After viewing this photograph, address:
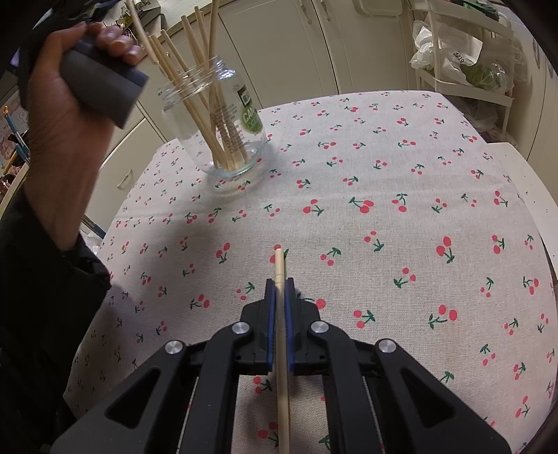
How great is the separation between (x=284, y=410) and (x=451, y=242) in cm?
14.0

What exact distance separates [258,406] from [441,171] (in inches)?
8.29

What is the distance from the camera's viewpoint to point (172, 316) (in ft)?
0.47

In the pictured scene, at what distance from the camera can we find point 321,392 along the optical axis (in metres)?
0.09

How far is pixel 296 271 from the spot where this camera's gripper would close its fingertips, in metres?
0.02

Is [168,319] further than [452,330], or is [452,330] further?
[168,319]

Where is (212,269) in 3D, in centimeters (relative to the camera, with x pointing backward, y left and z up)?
(-15.7, 5.2, -2.7)

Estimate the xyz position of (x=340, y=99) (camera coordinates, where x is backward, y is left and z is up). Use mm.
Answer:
(-237, -79, 179)

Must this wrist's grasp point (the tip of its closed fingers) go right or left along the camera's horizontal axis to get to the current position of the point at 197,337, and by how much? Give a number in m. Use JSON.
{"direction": "left", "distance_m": 0.058}

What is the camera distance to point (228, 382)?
0.05 meters

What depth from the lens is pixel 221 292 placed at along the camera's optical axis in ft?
0.47

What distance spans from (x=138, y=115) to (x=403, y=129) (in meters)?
1.42

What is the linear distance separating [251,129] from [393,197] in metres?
0.14

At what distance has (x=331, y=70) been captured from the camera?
26.11 inches

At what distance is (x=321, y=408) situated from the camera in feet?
0.27

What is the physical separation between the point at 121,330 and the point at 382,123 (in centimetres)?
33.8

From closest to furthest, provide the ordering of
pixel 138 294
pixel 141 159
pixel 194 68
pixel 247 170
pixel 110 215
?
pixel 194 68 → pixel 138 294 → pixel 247 170 → pixel 110 215 → pixel 141 159

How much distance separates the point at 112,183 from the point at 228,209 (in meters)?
1.14

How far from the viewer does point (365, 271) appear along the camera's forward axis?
118 millimetres

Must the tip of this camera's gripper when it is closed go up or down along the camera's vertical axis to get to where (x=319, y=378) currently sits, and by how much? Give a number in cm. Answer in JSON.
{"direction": "down", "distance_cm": 3.9}

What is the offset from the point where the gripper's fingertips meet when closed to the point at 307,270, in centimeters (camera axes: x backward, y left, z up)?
(-0.3, -1.5, 1.4)

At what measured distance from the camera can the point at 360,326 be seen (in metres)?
0.10

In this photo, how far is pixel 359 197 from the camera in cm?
14.9

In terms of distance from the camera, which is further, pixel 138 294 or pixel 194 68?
pixel 138 294

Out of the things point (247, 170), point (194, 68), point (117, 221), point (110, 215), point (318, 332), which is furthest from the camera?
point (110, 215)

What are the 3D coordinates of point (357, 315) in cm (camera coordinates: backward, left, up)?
(-10.6, -4.2, -4.4)

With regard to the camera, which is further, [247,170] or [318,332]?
[247,170]
